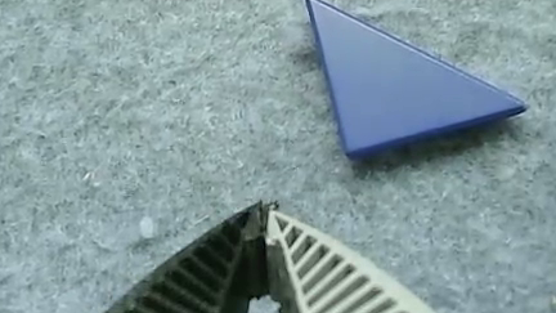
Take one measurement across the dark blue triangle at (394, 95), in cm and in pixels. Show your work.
True span: about 3.1 cm
Edges: (366, 154), (418, 49)
Apparent span = sqrt((418 - 366)^2 + (154 - 49)^2) = 117 px
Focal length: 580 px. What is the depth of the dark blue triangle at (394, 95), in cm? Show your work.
Distance = focal length * true span / apparent span = 580 * 3.1 / 117 = 15.4 cm
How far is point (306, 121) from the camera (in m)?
0.163
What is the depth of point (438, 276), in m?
0.147
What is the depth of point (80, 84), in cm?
18.1
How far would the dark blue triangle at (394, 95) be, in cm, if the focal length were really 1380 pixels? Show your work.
Distance = focal length * true span / apparent span = 1380 * 3.1 / 117 = 36.6 cm
